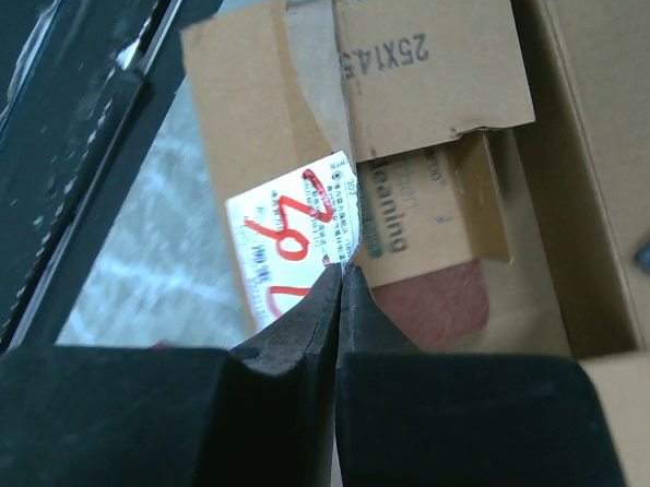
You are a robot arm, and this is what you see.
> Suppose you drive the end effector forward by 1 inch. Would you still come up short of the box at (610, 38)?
yes
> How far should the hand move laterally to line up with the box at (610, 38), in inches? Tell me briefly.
Approximately 4.0 inches to the right.
